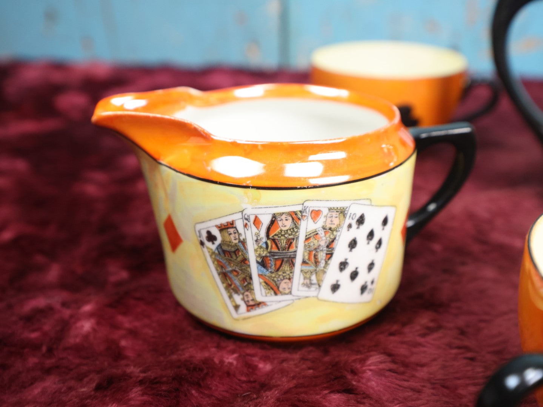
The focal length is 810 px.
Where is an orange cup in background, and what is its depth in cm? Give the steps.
Pixel: (402, 76)
Edge pixels: (311, 57), (497, 99)
Span in the image = √((497 - 311)² + (99 - 57)²) = 191 px
Real span ≈ 9.9 cm
Distance = focal length · real span / span in the image = 810 · 9.9 / 191 = 42.0 cm
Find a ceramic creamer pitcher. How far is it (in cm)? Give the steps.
Pixel: (282, 200)
Edge pixels: (92, 119), (415, 230)
Span in the image = √((415 - 92)² + (230 - 119)²) = 342 px
Real span ≈ 11.4 cm
Distance = focal length · real span / span in the image = 810 · 11.4 / 342 = 27.0 cm
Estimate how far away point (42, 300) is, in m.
0.31
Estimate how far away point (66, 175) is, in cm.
42.3
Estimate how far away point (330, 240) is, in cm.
26.5
